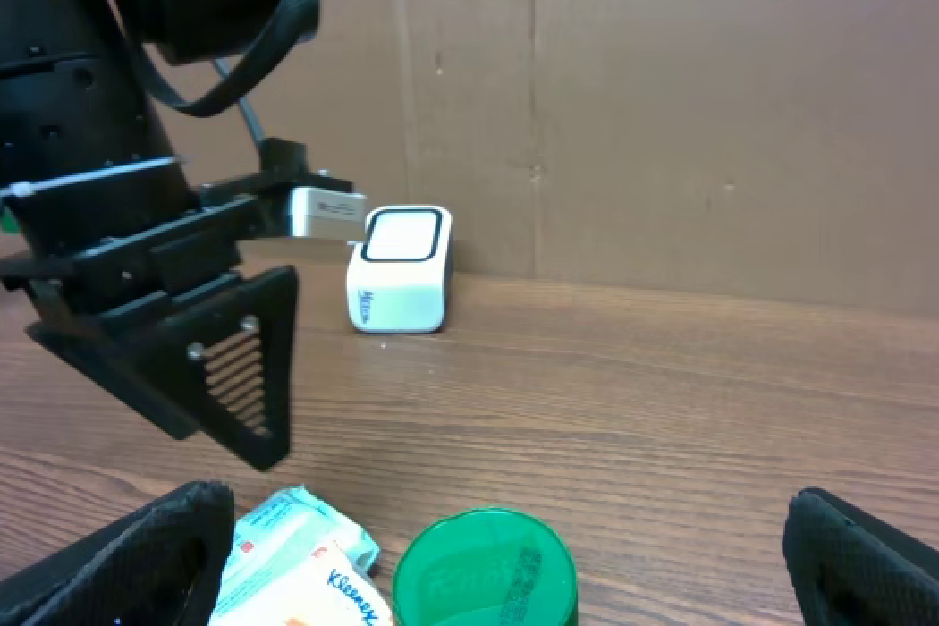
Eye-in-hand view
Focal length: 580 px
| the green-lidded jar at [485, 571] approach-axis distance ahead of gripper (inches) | 3.0 |
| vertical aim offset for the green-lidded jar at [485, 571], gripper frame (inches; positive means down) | 4.0 |
